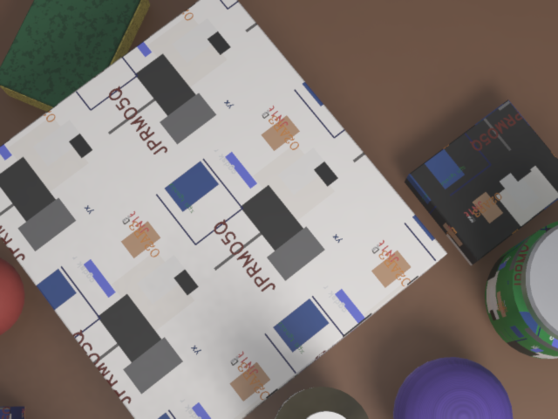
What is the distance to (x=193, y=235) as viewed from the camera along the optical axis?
1.918 ft

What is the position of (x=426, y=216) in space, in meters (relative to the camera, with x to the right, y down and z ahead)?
(0.103, 0.005, 0.668)

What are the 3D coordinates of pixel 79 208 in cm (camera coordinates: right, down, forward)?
(-12.2, -0.1, 58.8)

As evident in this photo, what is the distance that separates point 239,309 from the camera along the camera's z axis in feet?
1.889

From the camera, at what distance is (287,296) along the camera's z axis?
57.7 cm

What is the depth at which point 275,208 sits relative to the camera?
1.928 feet

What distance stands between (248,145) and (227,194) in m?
0.034

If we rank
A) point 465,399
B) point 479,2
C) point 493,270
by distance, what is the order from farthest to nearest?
point 479,2, point 493,270, point 465,399

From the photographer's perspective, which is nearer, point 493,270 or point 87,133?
point 87,133

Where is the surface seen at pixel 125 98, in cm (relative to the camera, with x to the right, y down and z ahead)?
(-9.6, -7.0, 60.1)

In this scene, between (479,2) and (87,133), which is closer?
(87,133)

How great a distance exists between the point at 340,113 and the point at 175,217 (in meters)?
0.161

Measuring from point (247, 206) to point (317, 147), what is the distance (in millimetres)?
57

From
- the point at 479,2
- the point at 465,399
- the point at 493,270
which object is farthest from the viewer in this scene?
the point at 479,2

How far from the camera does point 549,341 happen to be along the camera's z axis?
56.5 centimetres

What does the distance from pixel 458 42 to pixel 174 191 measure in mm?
245

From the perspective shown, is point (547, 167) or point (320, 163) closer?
point (320, 163)

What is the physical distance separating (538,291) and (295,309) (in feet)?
0.466

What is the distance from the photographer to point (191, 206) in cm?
58.8

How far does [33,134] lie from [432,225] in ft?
0.899

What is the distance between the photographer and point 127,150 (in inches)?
23.42

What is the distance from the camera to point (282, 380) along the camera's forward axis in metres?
0.568

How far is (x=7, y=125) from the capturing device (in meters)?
0.682
